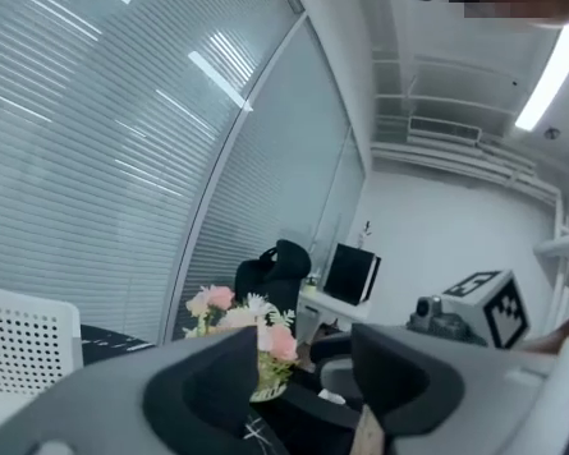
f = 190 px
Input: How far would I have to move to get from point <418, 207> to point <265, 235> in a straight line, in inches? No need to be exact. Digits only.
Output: 96
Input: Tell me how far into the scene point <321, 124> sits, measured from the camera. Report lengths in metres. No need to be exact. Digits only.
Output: 1.28
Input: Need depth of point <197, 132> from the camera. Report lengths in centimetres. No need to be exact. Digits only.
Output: 62
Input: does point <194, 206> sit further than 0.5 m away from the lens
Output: yep
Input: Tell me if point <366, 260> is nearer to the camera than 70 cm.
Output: nope
